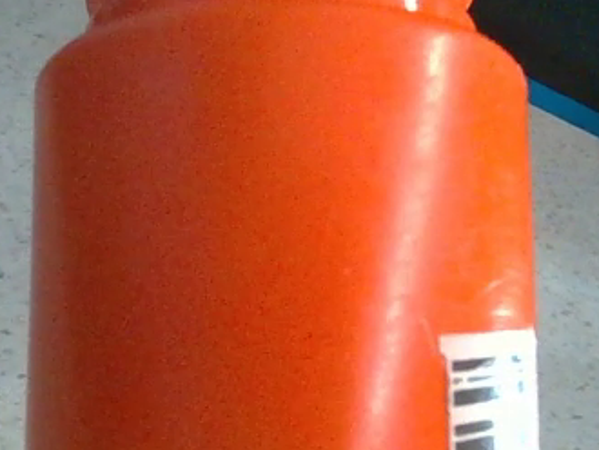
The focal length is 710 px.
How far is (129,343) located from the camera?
54mm

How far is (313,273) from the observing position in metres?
0.05

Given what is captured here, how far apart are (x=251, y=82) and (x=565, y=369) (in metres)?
0.40

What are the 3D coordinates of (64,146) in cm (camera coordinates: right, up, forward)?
(-2.0, 0.7, 6.0)

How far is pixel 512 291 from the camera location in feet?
0.20

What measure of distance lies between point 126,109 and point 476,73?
3.0 centimetres

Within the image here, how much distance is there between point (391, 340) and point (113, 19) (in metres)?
0.04

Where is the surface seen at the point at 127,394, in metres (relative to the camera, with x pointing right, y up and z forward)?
(-0.013, -0.013, 0.053)

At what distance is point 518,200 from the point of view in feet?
0.21

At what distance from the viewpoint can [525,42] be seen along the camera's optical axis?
642mm

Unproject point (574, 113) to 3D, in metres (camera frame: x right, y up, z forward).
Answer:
(0.247, 0.100, 0.651)

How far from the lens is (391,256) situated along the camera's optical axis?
54 mm

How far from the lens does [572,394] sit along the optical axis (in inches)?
15.58

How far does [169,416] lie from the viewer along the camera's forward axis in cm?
5.2

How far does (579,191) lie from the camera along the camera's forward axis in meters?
0.55

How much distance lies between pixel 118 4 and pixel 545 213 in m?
0.48

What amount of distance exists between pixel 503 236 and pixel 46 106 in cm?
4.2
